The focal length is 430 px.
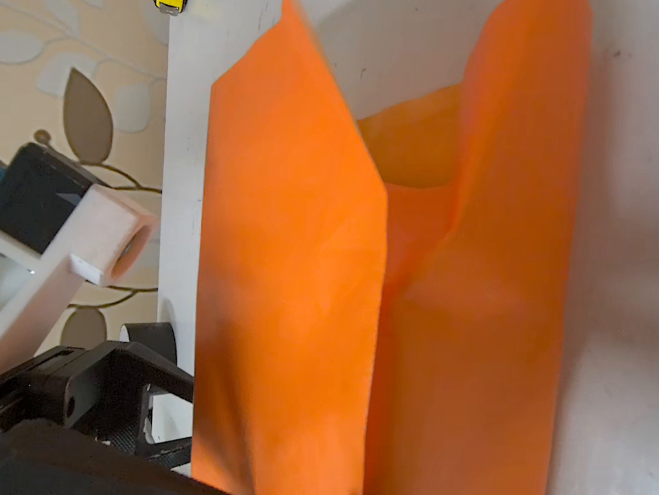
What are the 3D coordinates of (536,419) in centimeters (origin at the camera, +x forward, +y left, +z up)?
(12.7, -6.4, -5.0)

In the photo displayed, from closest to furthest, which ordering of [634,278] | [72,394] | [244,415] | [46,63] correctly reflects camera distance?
[634,278] → [244,415] → [72,394] → [46,63]

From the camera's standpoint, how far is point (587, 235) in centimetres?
12.8

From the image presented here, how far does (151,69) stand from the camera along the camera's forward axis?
2.191 ft

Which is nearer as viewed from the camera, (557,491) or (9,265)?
(557,491)

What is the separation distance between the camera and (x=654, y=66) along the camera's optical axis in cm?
11.6

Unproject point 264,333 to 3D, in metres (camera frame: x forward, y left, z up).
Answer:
(0.143, 0.021, -0.027)

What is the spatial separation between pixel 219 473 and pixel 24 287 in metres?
0.10

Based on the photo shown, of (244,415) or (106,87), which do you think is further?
(106,87)

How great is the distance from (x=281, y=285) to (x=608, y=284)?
97mm

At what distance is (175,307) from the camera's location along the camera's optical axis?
0.54 metres

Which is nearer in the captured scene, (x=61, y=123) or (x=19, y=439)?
(x=19, y=439)

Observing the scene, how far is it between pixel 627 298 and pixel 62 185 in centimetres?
19.8

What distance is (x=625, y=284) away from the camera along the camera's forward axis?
0.390ft

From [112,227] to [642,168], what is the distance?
0.18 meters

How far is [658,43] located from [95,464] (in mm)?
196

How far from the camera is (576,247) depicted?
0.427ft

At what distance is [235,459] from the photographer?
0.16 metres

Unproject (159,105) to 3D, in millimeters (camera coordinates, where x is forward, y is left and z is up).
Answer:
(677, 249, 192)

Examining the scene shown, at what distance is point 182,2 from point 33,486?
0.52m

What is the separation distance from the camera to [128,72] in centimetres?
65.3

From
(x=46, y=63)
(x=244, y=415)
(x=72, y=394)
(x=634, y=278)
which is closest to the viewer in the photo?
(x=634, y=278)

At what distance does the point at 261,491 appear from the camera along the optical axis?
0.14 meters
